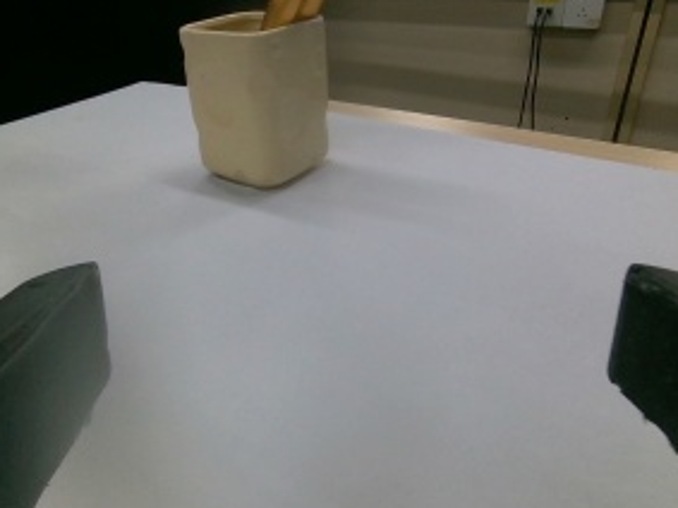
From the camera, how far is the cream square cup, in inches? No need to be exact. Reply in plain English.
13 in, roughly.
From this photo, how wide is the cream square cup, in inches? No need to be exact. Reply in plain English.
It measures about 4 in.
